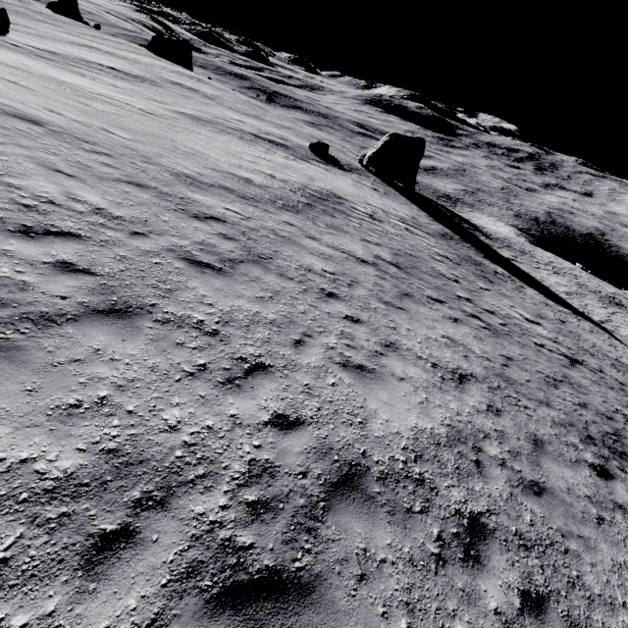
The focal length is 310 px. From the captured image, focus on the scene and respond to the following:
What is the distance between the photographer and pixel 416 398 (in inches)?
264

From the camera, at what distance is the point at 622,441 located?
33.2 ft

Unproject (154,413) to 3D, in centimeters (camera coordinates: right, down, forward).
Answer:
(-191, 120, 377)

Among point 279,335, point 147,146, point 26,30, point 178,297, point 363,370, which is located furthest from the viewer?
point 26,30

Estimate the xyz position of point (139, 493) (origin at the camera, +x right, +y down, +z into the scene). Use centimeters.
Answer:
(-170, 175, 307)

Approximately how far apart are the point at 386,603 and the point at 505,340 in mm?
11738

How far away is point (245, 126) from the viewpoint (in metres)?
33.3

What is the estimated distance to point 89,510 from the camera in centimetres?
278

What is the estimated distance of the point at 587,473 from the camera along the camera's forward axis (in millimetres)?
7578

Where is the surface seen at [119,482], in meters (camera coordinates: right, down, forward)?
(-1.89, 1.63, 3.05)

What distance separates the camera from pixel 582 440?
8.83 m

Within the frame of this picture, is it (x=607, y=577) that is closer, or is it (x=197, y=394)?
(x=197, y=394)

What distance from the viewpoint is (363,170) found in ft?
133

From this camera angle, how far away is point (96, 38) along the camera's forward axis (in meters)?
70.3

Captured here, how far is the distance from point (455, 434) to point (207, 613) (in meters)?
5.29

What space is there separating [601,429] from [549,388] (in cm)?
173

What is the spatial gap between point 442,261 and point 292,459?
1741 centimetres

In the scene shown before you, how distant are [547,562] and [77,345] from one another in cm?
761

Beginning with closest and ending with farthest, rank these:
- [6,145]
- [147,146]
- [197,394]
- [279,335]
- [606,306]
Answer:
[197,394], [279,335], [6,145], [147,146], [606,306]

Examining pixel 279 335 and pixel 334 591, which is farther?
pixel 279 335

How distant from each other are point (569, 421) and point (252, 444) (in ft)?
33.0

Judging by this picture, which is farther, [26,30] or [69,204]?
[26,30]

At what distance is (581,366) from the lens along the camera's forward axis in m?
14.5
